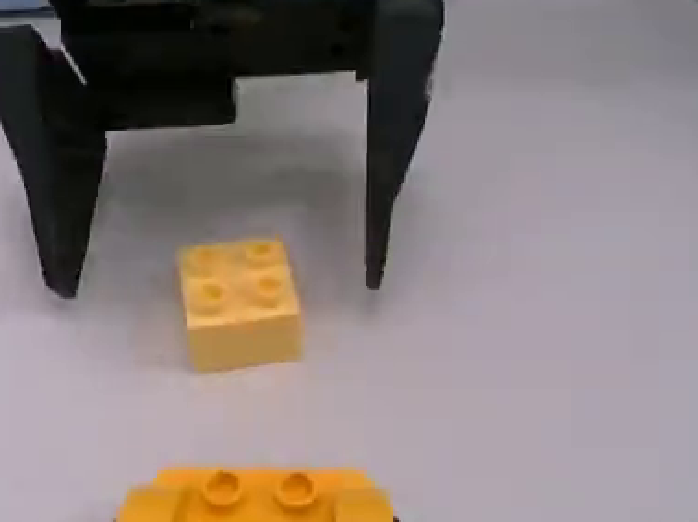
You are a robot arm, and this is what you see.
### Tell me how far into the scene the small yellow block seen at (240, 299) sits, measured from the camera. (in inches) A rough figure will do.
8 in

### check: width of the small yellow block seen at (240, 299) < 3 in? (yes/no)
Yes

